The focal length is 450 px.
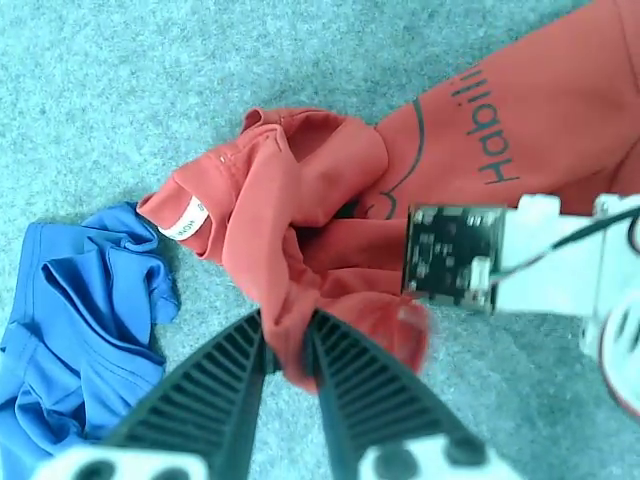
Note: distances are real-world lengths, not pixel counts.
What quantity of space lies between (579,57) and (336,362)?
200 mm

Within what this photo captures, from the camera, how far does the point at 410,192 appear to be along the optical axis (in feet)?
0.775

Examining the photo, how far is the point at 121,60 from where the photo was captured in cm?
31.4

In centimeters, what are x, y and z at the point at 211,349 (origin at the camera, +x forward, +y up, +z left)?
(11.0, -2.7, 2.4)

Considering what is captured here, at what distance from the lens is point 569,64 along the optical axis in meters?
0.218

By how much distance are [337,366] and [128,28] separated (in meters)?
0.294

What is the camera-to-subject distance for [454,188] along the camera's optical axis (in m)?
0.229

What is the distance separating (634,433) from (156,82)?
14.59 inches

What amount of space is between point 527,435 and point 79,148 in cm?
35.0

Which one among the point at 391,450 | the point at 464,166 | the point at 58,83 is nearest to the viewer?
the point at 391,450

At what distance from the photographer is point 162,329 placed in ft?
1.028

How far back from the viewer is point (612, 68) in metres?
0.215

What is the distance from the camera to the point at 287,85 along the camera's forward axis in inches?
11.78

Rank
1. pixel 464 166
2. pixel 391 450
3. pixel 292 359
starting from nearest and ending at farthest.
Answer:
pixel 391 450 → pixel 292 359 → pixel 464 166

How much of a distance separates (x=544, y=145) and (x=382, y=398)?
0.179 m

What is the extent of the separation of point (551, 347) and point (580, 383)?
0.028 meters

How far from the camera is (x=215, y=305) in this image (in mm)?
308

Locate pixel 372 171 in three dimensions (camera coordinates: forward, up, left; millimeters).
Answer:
(228, 33, -30)

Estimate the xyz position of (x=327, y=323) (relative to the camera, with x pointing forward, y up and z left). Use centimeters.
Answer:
(12.5, -2.4, -0.4)

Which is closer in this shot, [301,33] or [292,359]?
[292,359]

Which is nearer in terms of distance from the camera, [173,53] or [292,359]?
[292,359]

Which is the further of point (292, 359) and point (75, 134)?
point (75, 134)

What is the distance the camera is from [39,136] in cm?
33.3
